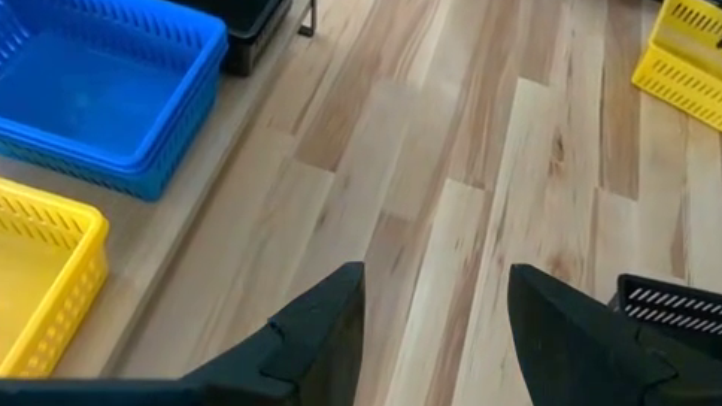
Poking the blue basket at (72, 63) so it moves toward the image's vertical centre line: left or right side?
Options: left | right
left
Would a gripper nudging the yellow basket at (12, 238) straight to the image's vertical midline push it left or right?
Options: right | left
right
